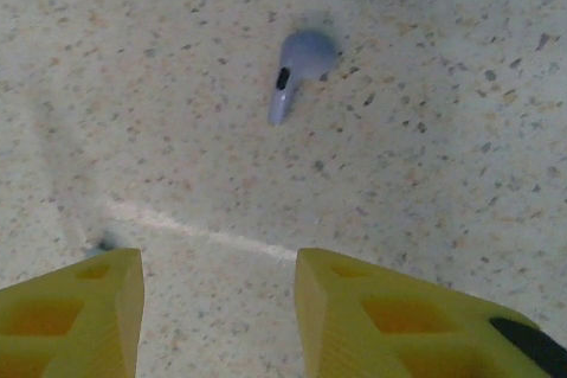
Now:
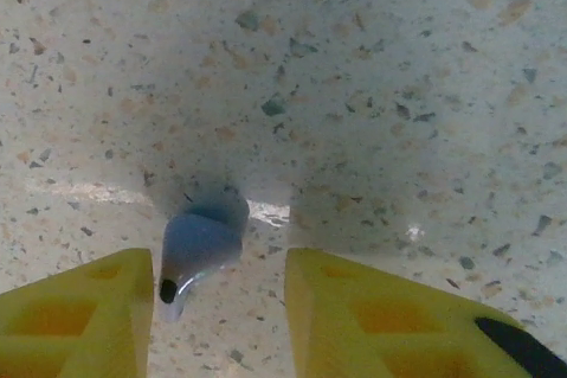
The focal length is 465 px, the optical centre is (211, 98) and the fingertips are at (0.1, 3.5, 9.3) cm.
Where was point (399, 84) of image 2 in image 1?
out of view
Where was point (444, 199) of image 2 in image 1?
[474, 23]
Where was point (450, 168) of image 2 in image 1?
[478, 0]
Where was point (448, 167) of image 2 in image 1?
out of view
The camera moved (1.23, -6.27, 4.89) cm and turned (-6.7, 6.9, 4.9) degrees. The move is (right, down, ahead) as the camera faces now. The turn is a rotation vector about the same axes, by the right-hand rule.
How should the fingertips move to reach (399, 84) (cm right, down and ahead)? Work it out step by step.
Match in image 1: out of view, so can't triangulate
Depth by eye: about 8.2 cm
Right of the camera = (x - centre x) * depth / focal length = (399 - 211) * 8.2 / 465 = 3.3 cm
Down from the camera = (y - centre y) * depth / focal length = (84 - 98) * 8.2 / 465 = -0.2 cm
Offset = (right, down, depth) - fingertips = (3.3, -0.2, 8.2) - (0.1, 3.5, 9.3) = (3.2, -3.7, -1.1) cm
Would closing now pinch that exact spot? no
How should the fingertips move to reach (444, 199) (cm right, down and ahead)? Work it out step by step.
Match in image 1: (474, 23)
Lens distortion: small
With the camera's turn undone = (474, 23) rotated by (6.7, -6.9, -4.9) degrees = (401, -48)
Disparity in y = -48 - 199 = -247 px
Pixels from centre = -48 - 98 = -146 px
Depth = (focal length * move down - pixels from centre * move ahead) / disparity = (465 * (-6.27) - (-146) * 4.89) / (-247) = (-2915.55 - (-713.94)) / (-247) = -2201.61 / (-247) = 8.9 cm
Right of the camera = (x - centre x) * depth / focal length = (444 - 211) * 8.9 / 465 = 4.5 cm
Down from the camera = (y - centre y) * depth / focal length = (199 - 98) * 8.9 / 465 = 1.9 cm
Offset = (right, down, depth) - fingertips = (4.5, 1.9, 8.9) - (0.1, 3.5, 9.3) = (4.4, -1.6, -0.4) cm
Would closing now pinch that exact spot? maybe
